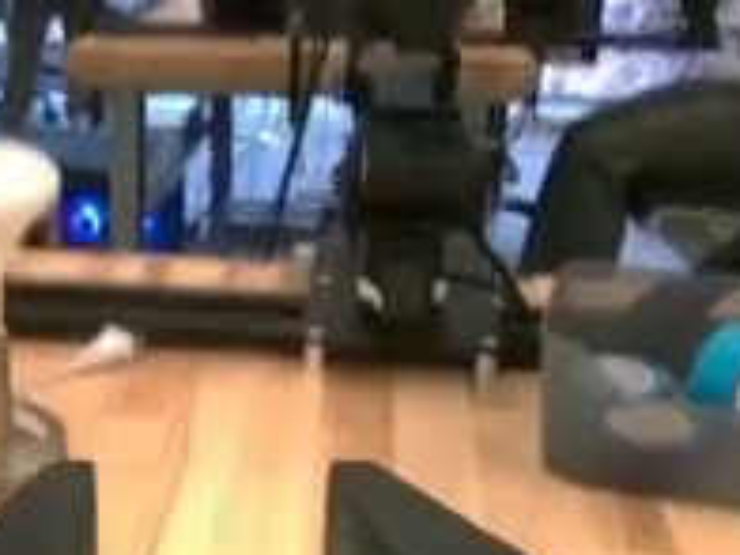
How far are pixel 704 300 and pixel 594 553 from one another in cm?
17.8

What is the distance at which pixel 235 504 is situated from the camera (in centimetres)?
62.5

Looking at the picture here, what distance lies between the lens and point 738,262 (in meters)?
0.802

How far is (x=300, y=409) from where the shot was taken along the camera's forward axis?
2.428 feet

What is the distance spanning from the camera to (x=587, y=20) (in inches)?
24.63

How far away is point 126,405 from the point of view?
2.387 ft

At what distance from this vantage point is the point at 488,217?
81.3 cm

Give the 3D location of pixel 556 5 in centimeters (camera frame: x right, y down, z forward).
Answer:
(8.6, -13.1, 62.6)

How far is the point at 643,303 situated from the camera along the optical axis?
72.1 cm

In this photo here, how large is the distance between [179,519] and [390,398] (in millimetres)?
193

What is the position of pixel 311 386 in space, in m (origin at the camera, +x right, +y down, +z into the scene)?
(-0.039, 0.068, 0.771)

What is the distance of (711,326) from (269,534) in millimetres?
277

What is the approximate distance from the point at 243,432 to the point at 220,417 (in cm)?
2.6

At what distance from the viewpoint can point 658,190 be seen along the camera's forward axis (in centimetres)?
236.7

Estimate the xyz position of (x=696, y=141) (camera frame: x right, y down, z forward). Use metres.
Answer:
(0.556, -0.239, 2.324)

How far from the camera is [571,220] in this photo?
2.402 metres
